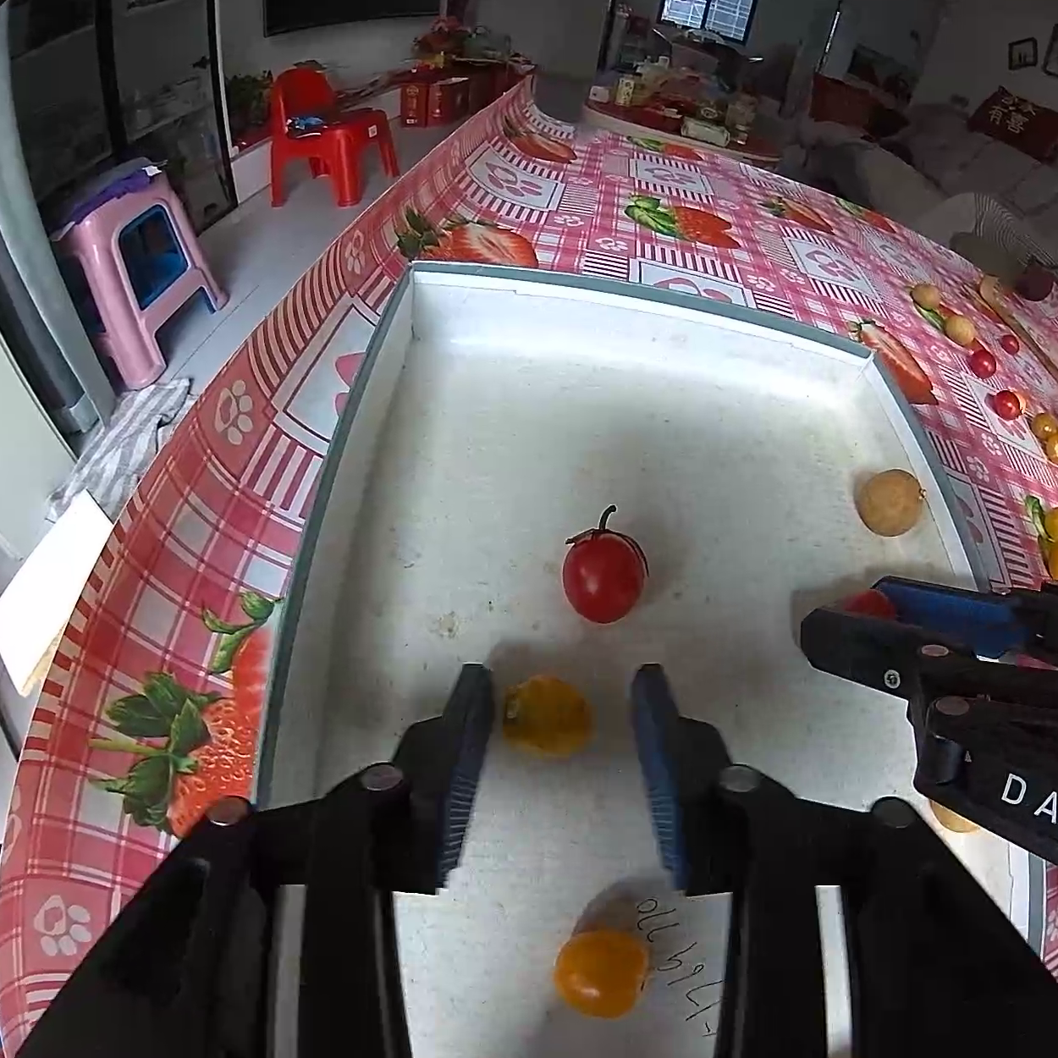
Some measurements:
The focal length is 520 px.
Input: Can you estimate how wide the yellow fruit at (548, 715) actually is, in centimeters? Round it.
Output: Approximately 2cm.
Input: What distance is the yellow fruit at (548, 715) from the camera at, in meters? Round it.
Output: Around 0.11m.
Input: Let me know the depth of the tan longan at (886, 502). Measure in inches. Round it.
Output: 7in from the camera.
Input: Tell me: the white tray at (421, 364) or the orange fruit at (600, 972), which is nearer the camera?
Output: The orange fruit sits closer.
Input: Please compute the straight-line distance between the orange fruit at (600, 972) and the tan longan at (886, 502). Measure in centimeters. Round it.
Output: 18cm or so.
